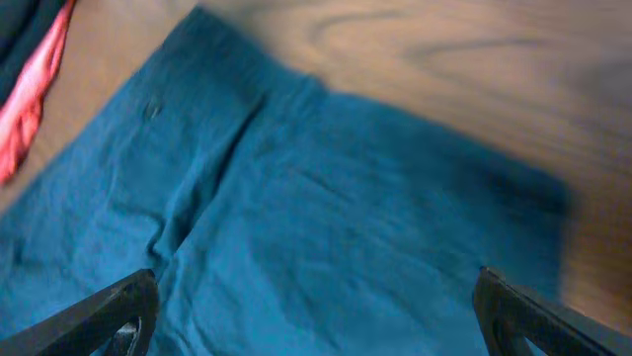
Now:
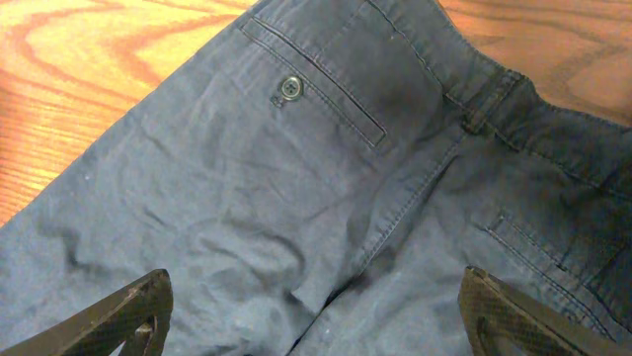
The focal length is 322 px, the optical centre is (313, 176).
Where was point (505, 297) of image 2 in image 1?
on the gripper
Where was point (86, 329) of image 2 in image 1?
on the gripper
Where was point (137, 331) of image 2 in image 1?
on the gripper
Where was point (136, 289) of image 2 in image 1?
on the gripper
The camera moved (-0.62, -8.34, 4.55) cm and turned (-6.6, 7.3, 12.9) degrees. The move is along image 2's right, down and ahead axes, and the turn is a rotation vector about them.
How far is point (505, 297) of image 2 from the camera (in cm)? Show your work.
In image 1: it moves with the camera, so can't triangulate
Estimated depth ~ 7.2 cm
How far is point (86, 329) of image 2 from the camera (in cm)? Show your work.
In image 1: it moves with the camera, so can't triangulate
Estimated depth ~ 6.3 cm
